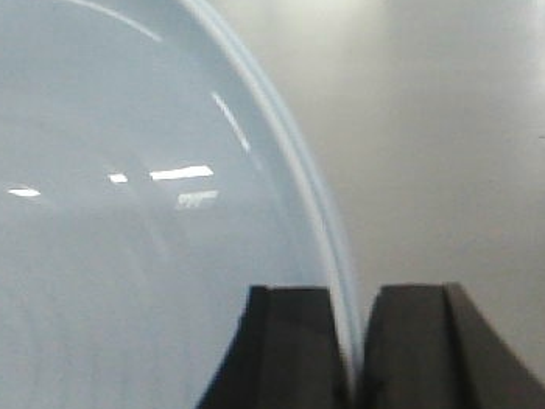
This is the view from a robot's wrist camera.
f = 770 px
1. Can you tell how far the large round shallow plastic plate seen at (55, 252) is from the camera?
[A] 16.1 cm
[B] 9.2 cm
A
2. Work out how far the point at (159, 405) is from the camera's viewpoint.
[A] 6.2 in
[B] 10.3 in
A
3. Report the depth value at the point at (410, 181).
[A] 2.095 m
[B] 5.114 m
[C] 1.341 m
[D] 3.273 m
A
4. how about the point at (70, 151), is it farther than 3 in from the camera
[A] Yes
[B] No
A
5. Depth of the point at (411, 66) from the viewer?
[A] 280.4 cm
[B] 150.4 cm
A
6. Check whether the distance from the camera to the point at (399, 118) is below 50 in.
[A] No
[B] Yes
A
